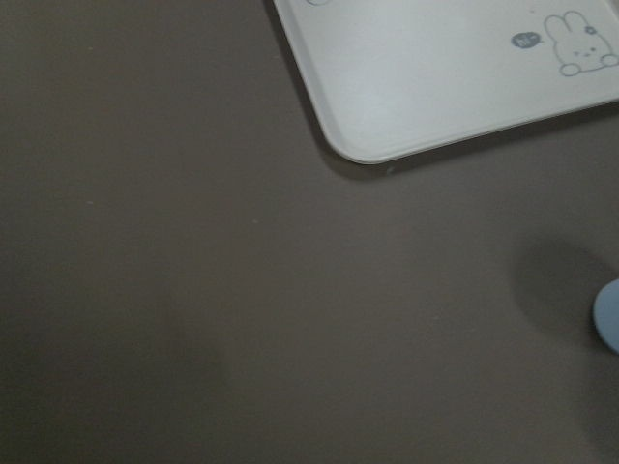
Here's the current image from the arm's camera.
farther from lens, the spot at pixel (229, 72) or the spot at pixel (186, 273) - the spot at pixel (229, 72)
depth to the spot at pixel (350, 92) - 36.2 centimeters
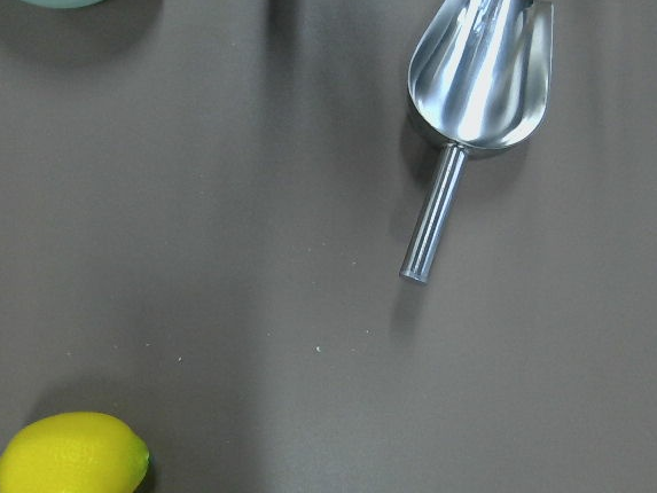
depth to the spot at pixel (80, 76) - 38.9 centimeters
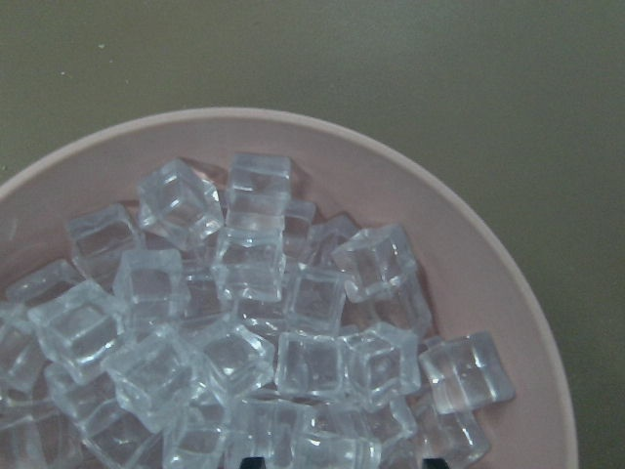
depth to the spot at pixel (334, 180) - 17.3 centimeters
